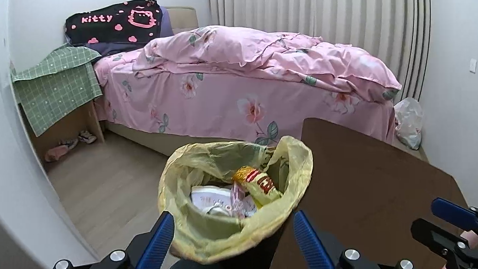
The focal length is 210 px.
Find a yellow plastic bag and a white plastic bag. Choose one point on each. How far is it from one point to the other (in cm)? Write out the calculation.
Yellow plastic bag: pixel (204, 237), depth ≈ 26.8 cm
White plastic bag: pixel (403, 127), depth ≈ 135.9 cm
Offset in the image plane ≈ 164.1 cm
Depth offset = 135.9 - 26.8 = 109.1 cm
Distance = √(offset in the image plane² + depth offset²) = √(164.1² + 109.1²) = 197.1 cm
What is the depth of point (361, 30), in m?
1.524
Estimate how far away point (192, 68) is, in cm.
77.5
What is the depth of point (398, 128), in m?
1.429
